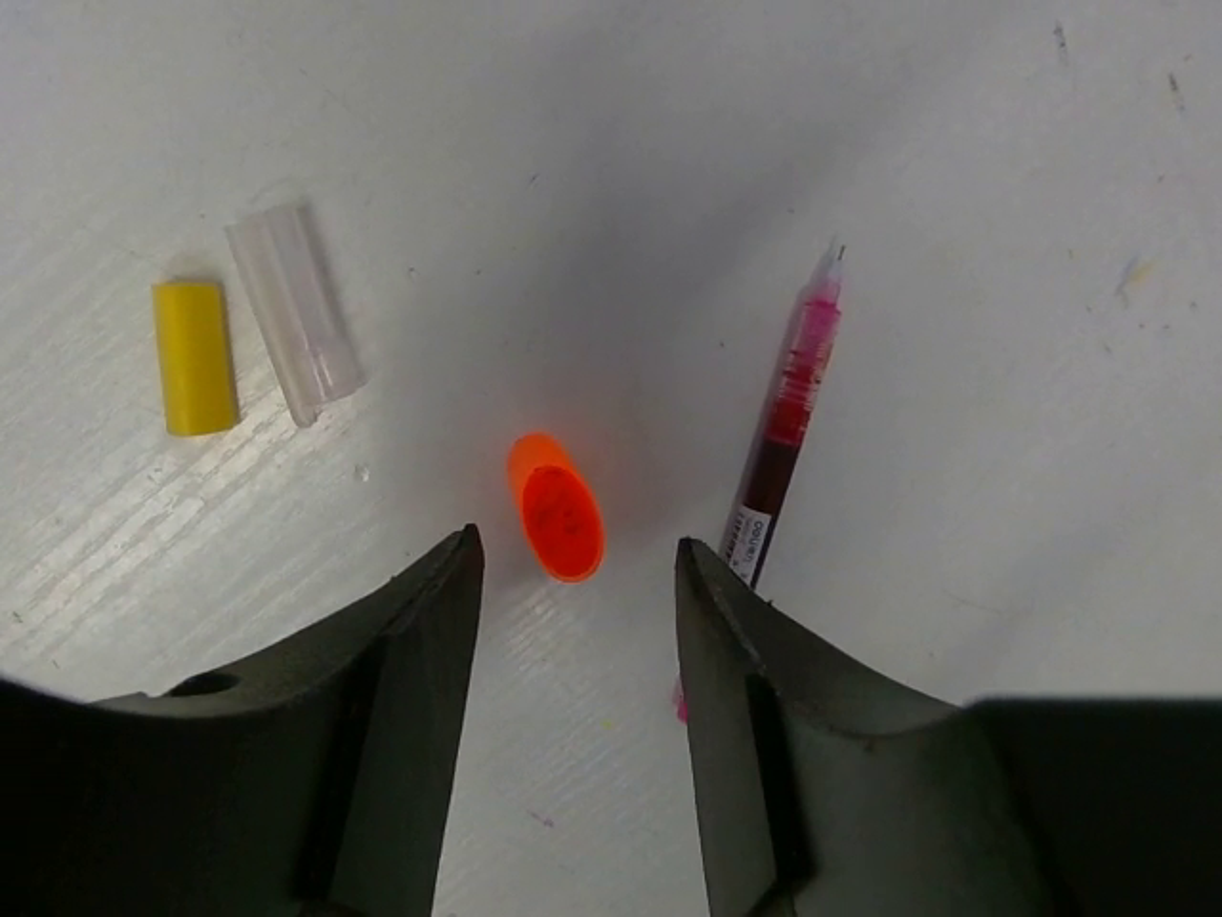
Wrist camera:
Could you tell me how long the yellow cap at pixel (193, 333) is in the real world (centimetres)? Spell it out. three centimetres
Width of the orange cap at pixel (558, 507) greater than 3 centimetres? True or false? false
